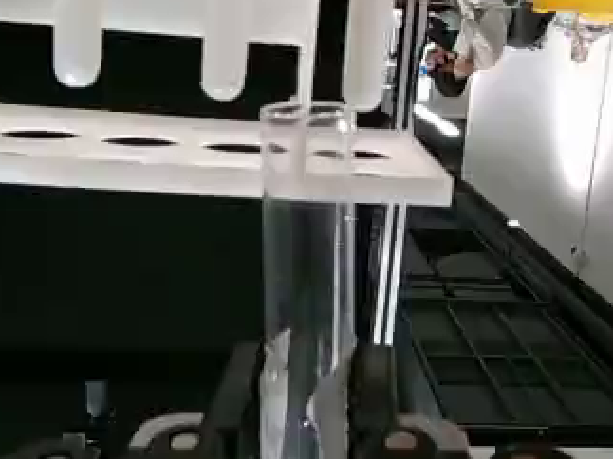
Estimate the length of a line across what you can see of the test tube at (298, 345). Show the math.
Physical size ≈ 1.6 cm
Opposite edges: (266, 345), (352, 346)
Size in the image = √((352 - 266)² + (346 - 345)²) = 86 px
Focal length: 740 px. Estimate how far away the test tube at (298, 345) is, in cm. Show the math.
Depth = focal length × physical size / size in the image = 740 × 1.6 / 86 = 13.8 cm
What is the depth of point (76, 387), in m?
1.436
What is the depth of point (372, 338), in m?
1.459
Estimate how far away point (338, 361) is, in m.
0.141
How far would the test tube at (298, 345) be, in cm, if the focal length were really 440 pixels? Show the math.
Depth = focal length × physical size / size in the image = 440 × 1.6 / 86 = 8.2 cm
